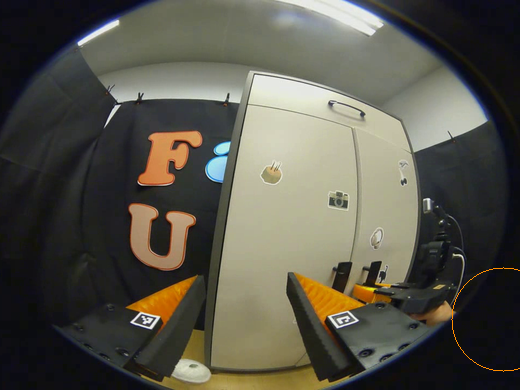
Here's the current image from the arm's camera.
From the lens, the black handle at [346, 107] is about 15.0 inches away.
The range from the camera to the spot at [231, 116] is 32.0 inches.
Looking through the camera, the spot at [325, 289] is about 4.3 inches away.
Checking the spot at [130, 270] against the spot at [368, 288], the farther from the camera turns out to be the spot at [130, 270].
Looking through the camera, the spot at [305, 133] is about 13.2 inches away.
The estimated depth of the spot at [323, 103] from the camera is 14.5 inches.
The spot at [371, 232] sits 12.1 inches from the camera.
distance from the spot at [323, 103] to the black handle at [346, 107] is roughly 3.2 inches
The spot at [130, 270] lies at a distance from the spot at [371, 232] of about 35.6 inches.
